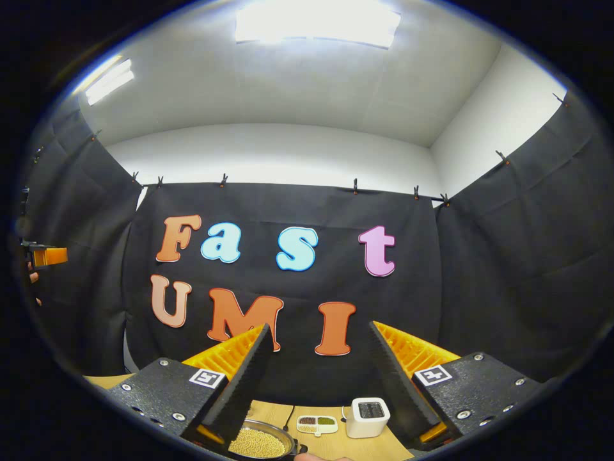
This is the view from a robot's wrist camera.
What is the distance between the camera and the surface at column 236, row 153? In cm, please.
160 centimeters
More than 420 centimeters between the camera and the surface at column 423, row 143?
no
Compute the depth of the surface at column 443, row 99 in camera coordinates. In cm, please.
115 centimeters
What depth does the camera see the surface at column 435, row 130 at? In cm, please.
156 centimeters
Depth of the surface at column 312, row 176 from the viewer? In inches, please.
62 inches
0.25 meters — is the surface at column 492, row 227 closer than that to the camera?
no
